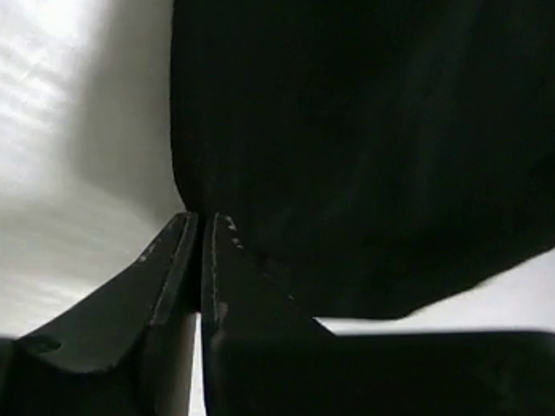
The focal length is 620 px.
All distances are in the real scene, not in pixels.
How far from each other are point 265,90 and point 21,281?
98mm

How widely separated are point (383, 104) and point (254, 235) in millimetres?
73

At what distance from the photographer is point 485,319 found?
0.324 m

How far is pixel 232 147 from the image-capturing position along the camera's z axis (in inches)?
7.93

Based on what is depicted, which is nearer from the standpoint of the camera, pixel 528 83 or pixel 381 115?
pixel 381 115

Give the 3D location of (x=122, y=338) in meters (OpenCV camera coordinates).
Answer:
(-0.019, 0.016, 0.076)

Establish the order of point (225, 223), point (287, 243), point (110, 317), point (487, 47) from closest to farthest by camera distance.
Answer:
1. point (110, 317)
2. point (225, 223)
3. point (287, 243)
4. point (487, 47)

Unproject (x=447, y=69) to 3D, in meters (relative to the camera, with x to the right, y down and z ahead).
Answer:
(0.072, -0.059, 0.267)

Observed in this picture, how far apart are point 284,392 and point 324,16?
198 mm

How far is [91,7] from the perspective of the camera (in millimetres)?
165

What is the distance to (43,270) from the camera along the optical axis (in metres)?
0.168

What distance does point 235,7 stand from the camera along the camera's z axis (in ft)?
0.637

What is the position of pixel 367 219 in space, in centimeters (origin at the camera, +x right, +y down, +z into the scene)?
(3.5, 0.4, 24.7)

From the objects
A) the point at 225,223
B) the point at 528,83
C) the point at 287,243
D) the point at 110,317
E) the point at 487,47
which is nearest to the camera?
the point at 110,317

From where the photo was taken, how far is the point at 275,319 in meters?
0.084

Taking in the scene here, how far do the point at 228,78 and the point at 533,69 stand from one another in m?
0.183

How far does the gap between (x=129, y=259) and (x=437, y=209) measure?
14.6cm

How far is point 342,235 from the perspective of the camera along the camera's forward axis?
241 mm

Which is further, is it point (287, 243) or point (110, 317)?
point (287, 243)

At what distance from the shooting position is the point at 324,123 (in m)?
0.223

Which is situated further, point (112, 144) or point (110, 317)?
point (112, 144)

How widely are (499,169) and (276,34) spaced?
151 millimetres

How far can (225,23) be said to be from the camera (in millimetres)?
193
